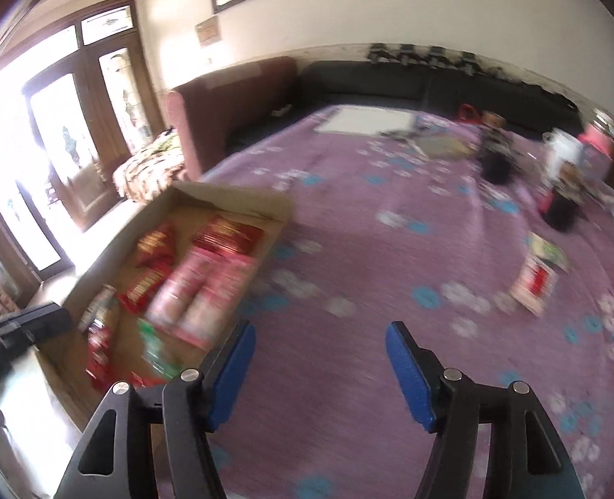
I'd like the distance from the camera to the spot at pixel (x=130, y=141).
(1) 792 mm (2) 460 mm (3) 2345 mm (4) 1363 mm
Answer: 3
The spot at pixel (x=493, y=108) or the spot at pixel (x=276, y=41), which one's closer?
(1) the spot at pixel (x=493, y=108) (2) the spot at pixel (x=276, y=41)
Answer: 1
Report the depth value at the spot at pixel (x=409, y=141).
(1) 3422 mm (2) 420 mm (3) 1701 mm (4) 845 mm
Answer: 2
Out of the spot at pixel (x=190, y=147) and the spot at pixel (x=363, y=344), which is closer in?
(1) the spot at pixel (x=363, y=344) (2) the spot at pixel (x=190, y=147)
Answer: 1
Quick one: depth of the spot at pixel (x=183, y=407)?
(1) 35 mm (2) 56 mm
Answer: 2
The spot at pixel (x=409, y=141) from the spot at pixel (x=183, y=407), distance?
(1) 1001 mm (2) 495 mm (3) 704 mm
Answer: 2
Distance, the spot at pixel (x=493, y=108) to the spot at pixel (x=190, y=147)?
(1) 3174 mm (2) 1626 mm
Answer: 2
